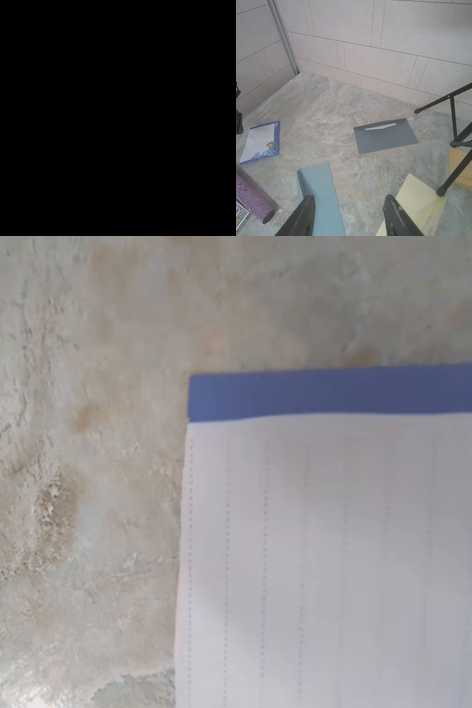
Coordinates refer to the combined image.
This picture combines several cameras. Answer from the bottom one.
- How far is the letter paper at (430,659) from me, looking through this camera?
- From the viewpoint of this photo, the letter paper at (430,659) is 151 millimeters away.
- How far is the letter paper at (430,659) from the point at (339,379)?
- The vector from the letter paper at (430,659) to the point at (339,379) has a length of 64 millimeters.
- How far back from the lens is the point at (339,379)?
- Measured from the camera, the point at (339,379) is 153 millimeters away.
